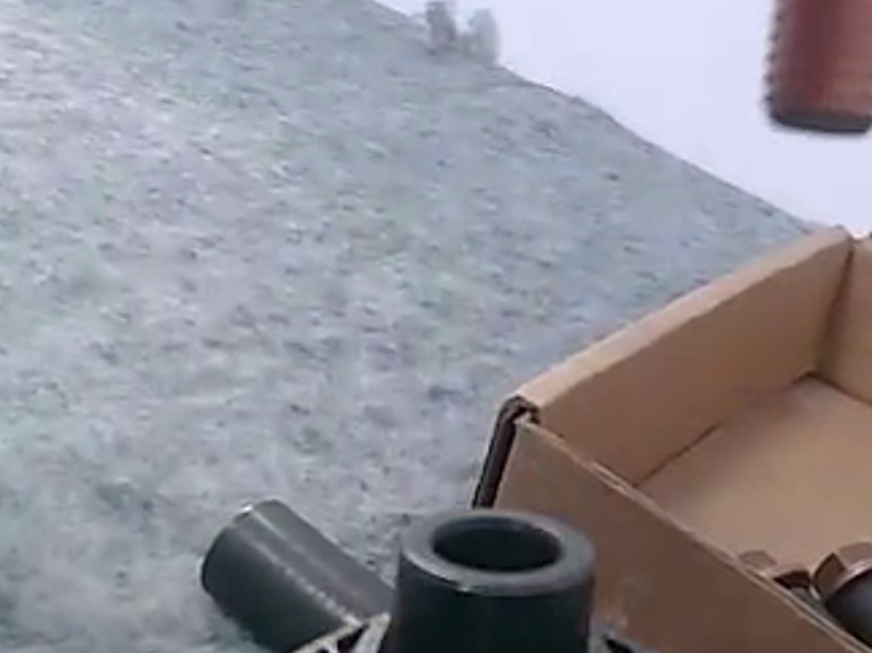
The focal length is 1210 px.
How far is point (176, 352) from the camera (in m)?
0.25
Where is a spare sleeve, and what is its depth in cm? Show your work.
Pixel: (279, 565)
Endpoints: (251, 635), (327, 540)
Size in pixels = √((327 - 251)² + (635 - 540)²) = 122 px
True size ≈ 1.8 cm
Depth = focal length × true size / size in pixels = 1210 × 1.8 / 122 = 17.9 cm
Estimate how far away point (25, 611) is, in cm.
18.0
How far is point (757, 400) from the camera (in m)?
0.30
